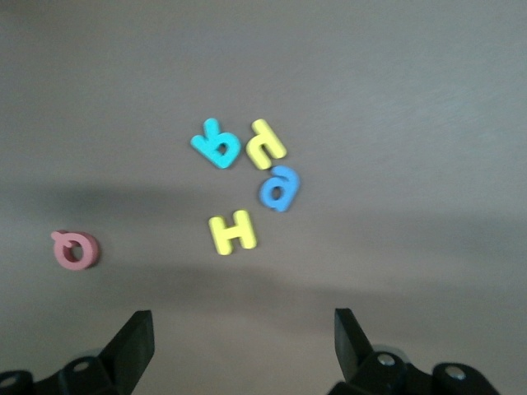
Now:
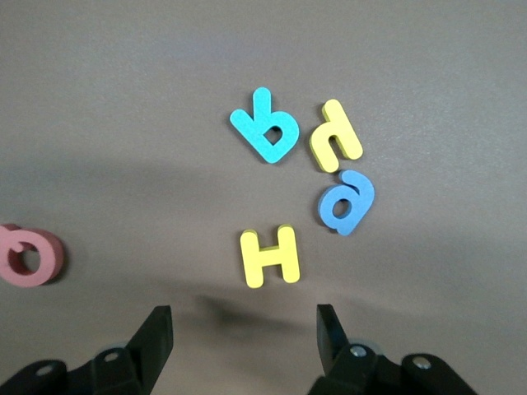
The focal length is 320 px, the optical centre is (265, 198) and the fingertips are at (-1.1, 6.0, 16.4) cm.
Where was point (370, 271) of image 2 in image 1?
[306, 234]
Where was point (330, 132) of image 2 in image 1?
[261, 142]
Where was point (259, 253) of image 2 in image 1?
[224, 230]
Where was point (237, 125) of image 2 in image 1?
[197, 145]
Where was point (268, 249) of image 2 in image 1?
[230, 227]
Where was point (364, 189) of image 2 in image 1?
[291, 178]
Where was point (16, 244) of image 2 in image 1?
[67, 242]
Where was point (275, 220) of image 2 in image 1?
[232, 206]
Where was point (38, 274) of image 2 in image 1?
[82, 261]
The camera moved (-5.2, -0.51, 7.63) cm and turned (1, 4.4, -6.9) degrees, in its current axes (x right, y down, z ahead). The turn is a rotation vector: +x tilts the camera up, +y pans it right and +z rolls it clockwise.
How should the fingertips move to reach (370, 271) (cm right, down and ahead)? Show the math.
Match in image 1: (306, 234)
Lens distortion: small
Corrected for the turn = (306, 234) rotated by (-1, -4.4, 6.9) degrees = (276, 243)
Shift in x = 276 - 370 = -94 px
Pixels from centre = 276 - 265 = 11 px
Depth = (focal length * move right - pixels from centre * move ahead) / shift = (320 * (-5.2) - 11 * 7.63) / (-94) = (-1664 - 83.93) / (-94) = -1747.93 / (-94) = 18.6 cm
Right of the camera = (x - centre x) * depth / focal length = (370 - 265) * 18.6 / 320 = 6.1 cm
Down from the camera = (y - centre y) * depth / focal length = (271 - 198) * 18.6 / 320 = 4.2 cm
Offset = (right, down, depth) - fingertips = (6.1, 4.2, 18.6) - (-1.1, 6.0, 16.4) = (7.2, -1.8, 2.2) cm
Between the fingers? no
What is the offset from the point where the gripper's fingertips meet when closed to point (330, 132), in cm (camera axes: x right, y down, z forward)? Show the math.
Match in image 1: (261, 142)
Lens distortion: small
Corrected for the turn = (261, 142) rotated by (-1, -4.4, 6.9) degrees = (243, 146)
Shift in x = 243 - 330 = -87 px
Pixels from centre = 243 - 265 = -22 px
Depth = (focal length * move right - pixels from centre * move ahead) / shift = (320 * (-5.2) - (-22) * 7.63) / (-87) = (-1664 - (-167.86)) / (-87) = -1496.14 / (-87) = 17.2 cm
Right of the camera = (x - centre x) * depth / focal length = (330 - 265) * 17.2 / 320 = 3.5 cm
Down from the camera = (y - centre y) * depth / focal length = (132 - 198) * 17.2 / 320 = -3.5 cm
Offset = (right, down, depth) - fingertips = (3.5, -3.5, 17.2) - (-1.1, 6.0, 16.4) = (4.6, -9.5, 0.8) cm
Between the fingers? no
